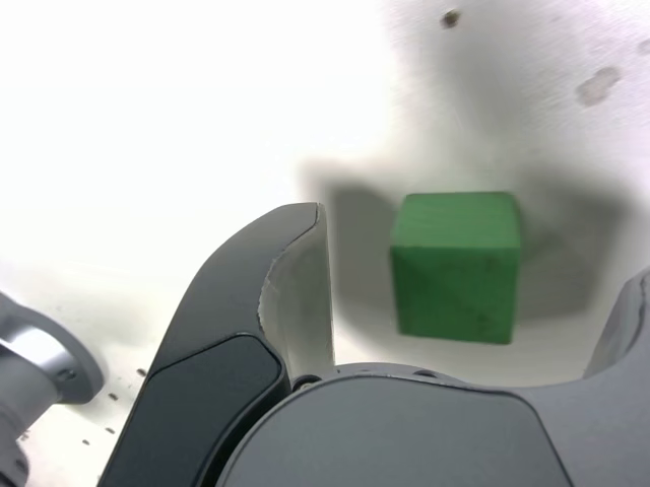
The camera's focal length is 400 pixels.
range to the green cube @ 458,265 (cm) = 12.9
range to the surface at 378,93 (cm) = 14.5
range to the surface at 147,314 (cm) = 26.3
range to the surface at 408,345 (cm) = 20.6
